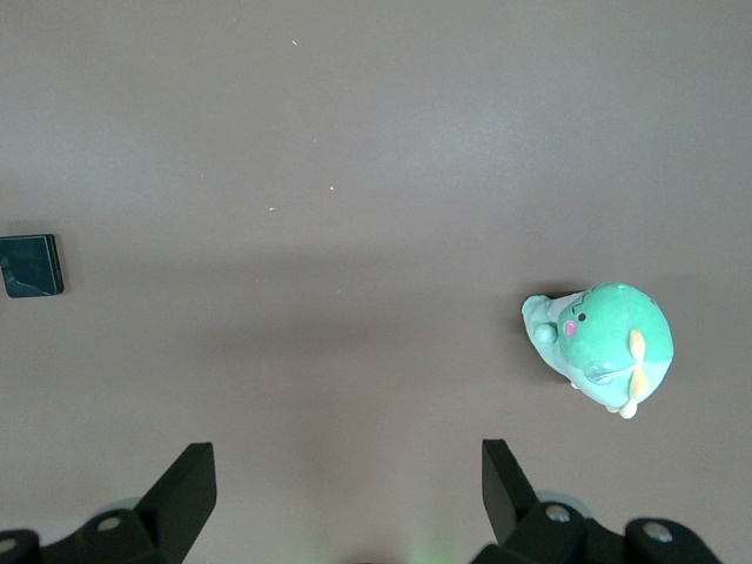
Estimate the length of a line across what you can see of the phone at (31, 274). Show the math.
True size: about 8.6 cm
Opposite edges: (29, 235), (33, 297)
Size in pixels = sqrt((33 - 29)^2 + (297 - 235)^2) = 62 px
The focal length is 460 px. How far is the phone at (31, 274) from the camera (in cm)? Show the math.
Distance from the camera = focal length * true size / size in pixels = 460 * 8.6 / 62 = 63.8 cm
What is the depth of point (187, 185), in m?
0.59
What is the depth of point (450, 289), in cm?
59.3
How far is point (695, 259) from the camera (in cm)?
56.3
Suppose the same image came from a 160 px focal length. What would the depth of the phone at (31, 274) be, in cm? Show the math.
Distance from the camera = focal length * true size / size in pixels = 160 * 8.6 / 62 = 22.2 cm
